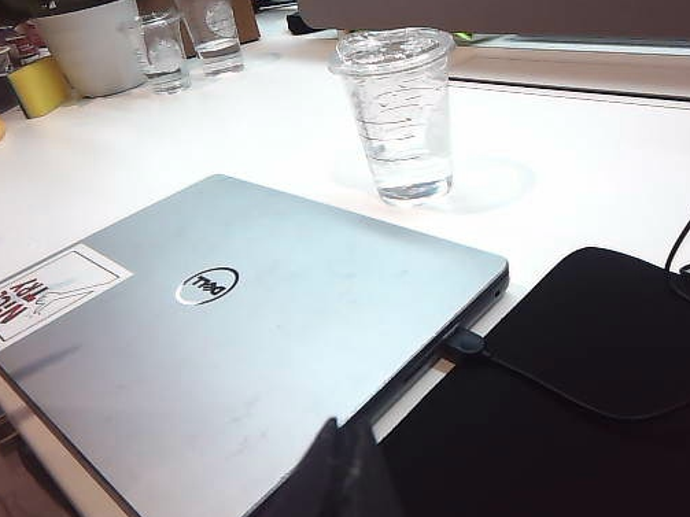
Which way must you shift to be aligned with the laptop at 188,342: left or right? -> left
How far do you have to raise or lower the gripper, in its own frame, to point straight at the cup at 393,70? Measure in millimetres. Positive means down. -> 67
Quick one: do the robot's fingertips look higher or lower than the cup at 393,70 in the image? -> lower
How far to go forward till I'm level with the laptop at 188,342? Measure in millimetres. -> 196
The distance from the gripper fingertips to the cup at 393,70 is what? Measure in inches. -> 14.2
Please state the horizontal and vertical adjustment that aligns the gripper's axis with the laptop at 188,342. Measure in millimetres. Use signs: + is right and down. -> [-120, 171]
